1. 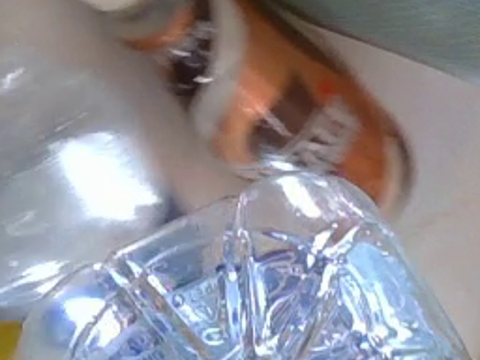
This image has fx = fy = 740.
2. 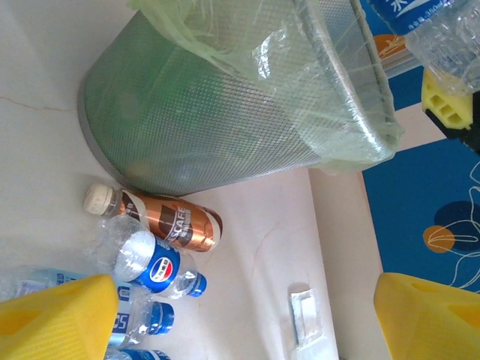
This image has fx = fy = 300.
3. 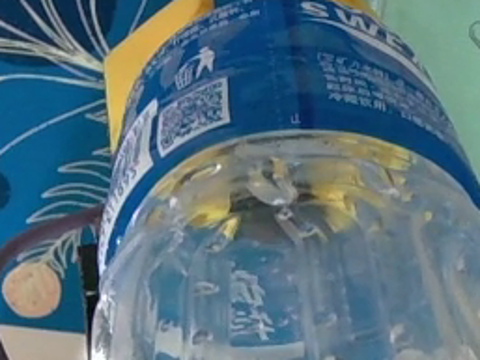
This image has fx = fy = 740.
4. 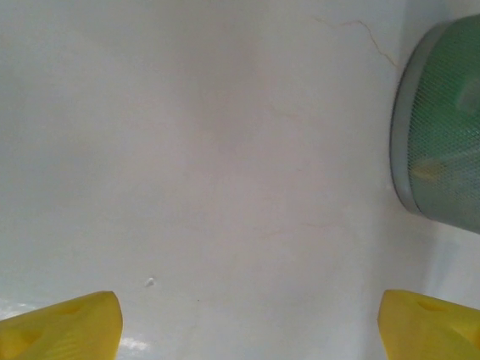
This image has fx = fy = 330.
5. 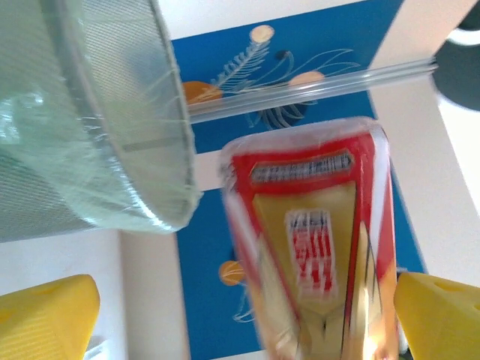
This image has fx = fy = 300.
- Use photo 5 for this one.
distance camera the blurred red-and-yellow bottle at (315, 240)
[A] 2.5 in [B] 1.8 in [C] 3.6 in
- [C] 3.6 in
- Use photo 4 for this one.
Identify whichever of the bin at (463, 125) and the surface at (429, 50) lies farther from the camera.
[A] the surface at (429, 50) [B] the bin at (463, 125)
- [A] the surface at (429, 50)
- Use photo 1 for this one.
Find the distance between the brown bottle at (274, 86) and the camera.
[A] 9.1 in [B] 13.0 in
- [A] 9.1 in
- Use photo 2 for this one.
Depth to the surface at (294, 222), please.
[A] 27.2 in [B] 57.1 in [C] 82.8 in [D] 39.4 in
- [A] 27.2 in
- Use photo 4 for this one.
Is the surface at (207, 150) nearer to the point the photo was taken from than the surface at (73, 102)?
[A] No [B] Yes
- [A] No
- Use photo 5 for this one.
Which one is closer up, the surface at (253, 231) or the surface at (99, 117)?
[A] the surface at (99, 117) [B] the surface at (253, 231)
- [B] the surface at (253, 231)
